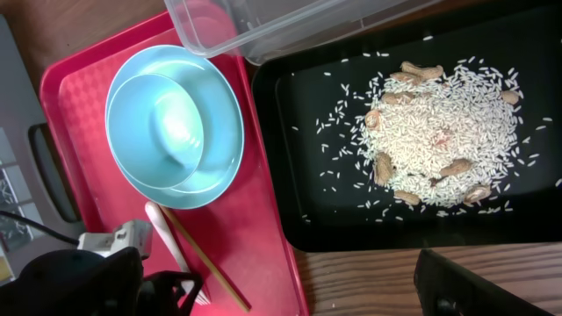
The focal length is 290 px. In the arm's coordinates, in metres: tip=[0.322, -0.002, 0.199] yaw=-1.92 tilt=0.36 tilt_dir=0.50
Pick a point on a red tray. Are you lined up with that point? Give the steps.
Red tray: pixel (233, 226)
Spot straight below the gripper: (335, 154)
Error right in the image ≈ -0.118 m
Error up in the image ≈ -0.096 m
Image right, in the arm's axes = (cos(yaw), sin(yaw)) = (cos(-1.92), sin(-1.92)) = (-0.342, -0.940)
Image up, in the arm's axes = (-sin(yaw), cos(yaw)) = (0.940, -0.342)
Move = error right × image right + error up × image up = -0.118 × (-0.342, -0.940) + (-0.096) × (0.940, -0.342) = (-0.050, 0.144) m
Goal = tip + move = (0.322, -0.002) + (-0.050, 0.144) = (0.272, 0.142) m
Length of the move = √((-0.050)² + 0.144²) = 0.152 m
Lined up (within 0.02 m)? 0.152 ≥ 0.02, so no
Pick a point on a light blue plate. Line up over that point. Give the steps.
Light blue plate: pixel (167, 61)
Spot straight below the gripper: (335, 154)
Error right in the image ≈ -0.186 m
Error up in the image ≈ 0.097 m
Image right, in the arm's axes = (cos(yaw), sin(yaw)) = (cos(-1.92), sin(-1.92)) = (-0.342, -0.940)
Image up, in the arm's axes = (-sin(yaw), cos(yaw)) = (0.940, -0.342)
Move = error right × image right + error up × image up = -0.186 × (-0.342, -0.940) + 0.097 × (0.940, -0.342) = (0.155, 0.142) m
Goal = tip + move = (0.322, -0.002) + (0.155, 0.142) = (0.477, 0.140) m
Length of the move = √(0.155² + 0.142²) = 0.210 m
Lined up before moving (within 0.02 m)? 0.210 ≥ 0.02, so no
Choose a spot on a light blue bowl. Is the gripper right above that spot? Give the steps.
Light blue bowl: pixel (154, 125)
Spot straight below the gripper: (335, 154)
Error right in the image ≈ -0.216 m
Error up in the image ≈ 0.023 m
Image right, in the arm's axes = (cos(yaw), sin(yaw)) = (cos(-1.92), sin(-1.92)) = (-0.342, -0.940)
Image up, in the arm's axes = (-sin(yaw), cos(yaw)) = (0.940, -0.342)
Move = error right × image right + error up × image up = -0.216 × (-0.342, -0.940) + 0.023 × (0.940, -0.342) = (0.095, 0.195) m
Goal = tip + move = (0.322, -0.002) + (0.095, 0.195) = (0.417, 0.193) m
Length of the move = √(0.095² + 0.195²) = 0.217 m
Lined up (within 0.02 m)? 0.217 ≥ 0.02, so no
